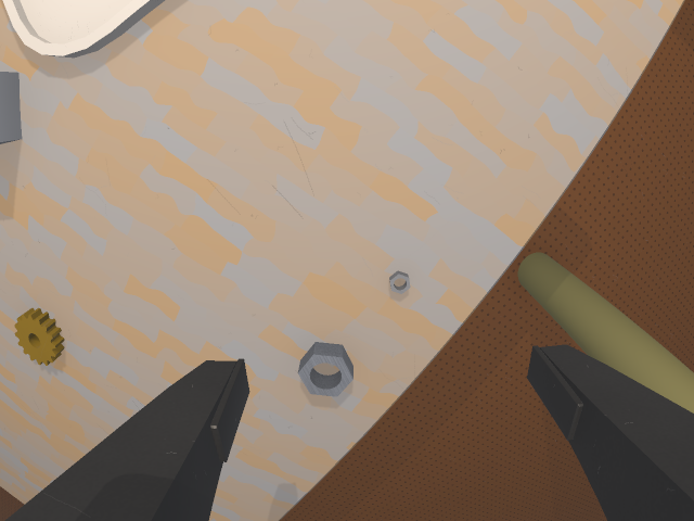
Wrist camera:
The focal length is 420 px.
For the point at (x=586, y=511) versus the nut at pixel (x=401, y=288), the deeper object is the point at (x=586, y=511).
In this image, the depth of the gear at pixel (x=46, y=332) is roughly 0.22 m.
The real-world distance between the nut at pixel (x=401, y=288) and the gear at pixel (x=46, y=332) is approximately 0.22 m.
The nearer to the camera, of the point at (x=16, y=3) and the point at (x=38, y=376), is the point at (x=16, y=3).
The point at (x=684, y=244) sits 0.85 m from the camera.
The estimated distance from the point at (x=586, y=511) to the point at (x=236, y=149) is 1.64 m.
